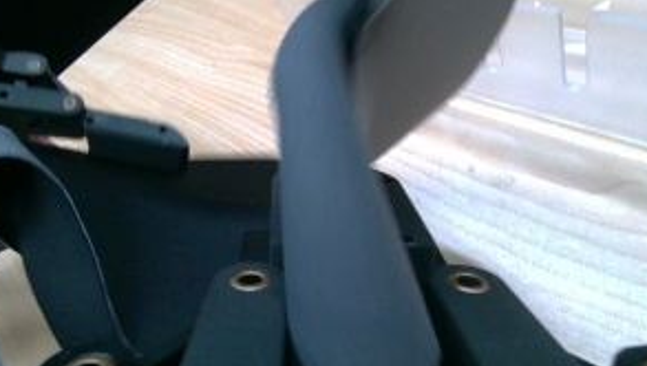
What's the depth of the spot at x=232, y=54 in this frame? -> 0.380 m
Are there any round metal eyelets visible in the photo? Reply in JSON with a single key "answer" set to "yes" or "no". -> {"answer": "yes"}
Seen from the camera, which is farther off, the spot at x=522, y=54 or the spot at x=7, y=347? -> the spot at x=7, y=347
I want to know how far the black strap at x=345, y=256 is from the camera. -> 0.071 m
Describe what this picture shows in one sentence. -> A close-up view of dark straps and black parts with metal eyelets, with a light wood-grain surface behind them and a clear plastic-looking item at the upper right.
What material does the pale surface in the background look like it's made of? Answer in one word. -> Wood
